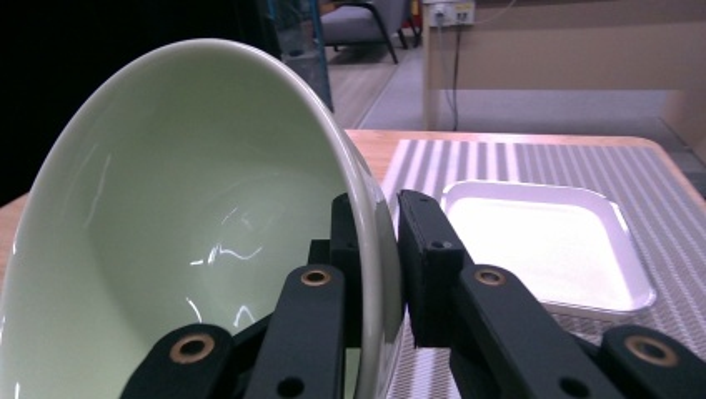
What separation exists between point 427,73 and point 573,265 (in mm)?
1407

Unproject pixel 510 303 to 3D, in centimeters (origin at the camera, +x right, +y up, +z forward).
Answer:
(2.7, -1.8, 6.3)

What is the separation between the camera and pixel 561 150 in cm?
44.5

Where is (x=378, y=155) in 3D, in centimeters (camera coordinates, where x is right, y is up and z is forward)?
(3.6, 5.9, 48.7)

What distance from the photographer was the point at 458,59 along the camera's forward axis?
1478 millimetres

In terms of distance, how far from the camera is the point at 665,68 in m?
1.328

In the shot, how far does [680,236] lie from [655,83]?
144.8cm

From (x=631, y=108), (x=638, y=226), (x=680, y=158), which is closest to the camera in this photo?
(x=638, y=226)

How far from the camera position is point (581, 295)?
0.271 metres

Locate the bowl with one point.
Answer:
(192, 231)

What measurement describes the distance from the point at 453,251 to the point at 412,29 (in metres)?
4.052

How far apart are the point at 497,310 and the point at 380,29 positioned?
335.1cm

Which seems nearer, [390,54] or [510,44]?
[510,44]

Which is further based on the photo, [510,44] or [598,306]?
[510,44]

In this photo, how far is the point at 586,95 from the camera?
2.196m

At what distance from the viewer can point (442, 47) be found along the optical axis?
147.4 centimetres

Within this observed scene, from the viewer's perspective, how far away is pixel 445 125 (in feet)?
5.654

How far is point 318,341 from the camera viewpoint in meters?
0.054
